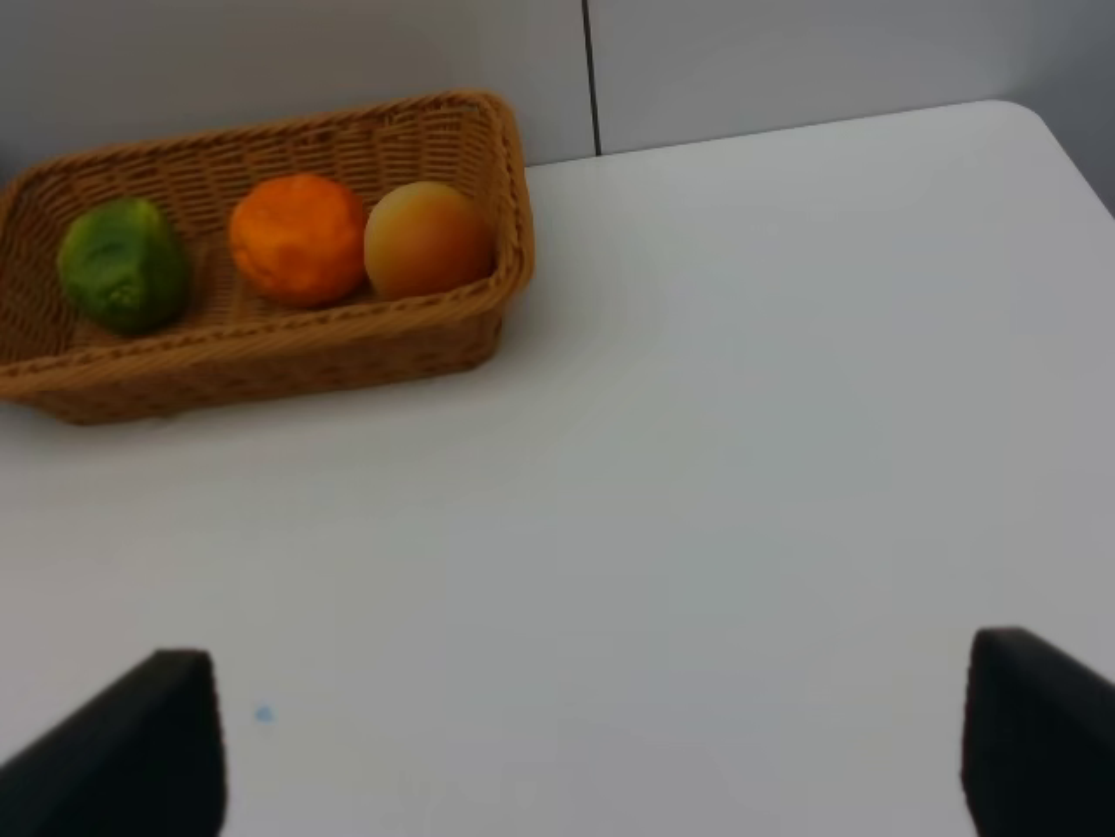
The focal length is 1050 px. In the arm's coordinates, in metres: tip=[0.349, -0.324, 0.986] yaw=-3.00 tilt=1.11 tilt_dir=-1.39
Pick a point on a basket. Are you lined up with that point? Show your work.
Basket: at (241, 347)
Where the gripper would land, going straight down: below the image
Offset right in the image ≈ -0.169 m
Offset up in the image ≈ 0.294 m
Image right, in the arm's axes = (cos(yaw), sin(yaw)) = (cos(-3.00), sin(-3.00)) = (-0.990, -0.141)
Image up, in the arm's axes = (-sin(yaw), cos(yaw)) = (0.141, -0.990)
Move = offset right × image right + offset up × image up = -0.169 × (-0.990, -0.141) + 0.294 × (0.141, -0.990) = (0.209, -0.267) m
New position = tip + move = (0.349, -0.324) + (0.209, -0.267) = (0.558, -0.591) m
Length of the move = √(0.209² + (-0.267)²) = 0.339 m
Lined up (within 0.02 m)? 0.339 ≥ 0.02, so no
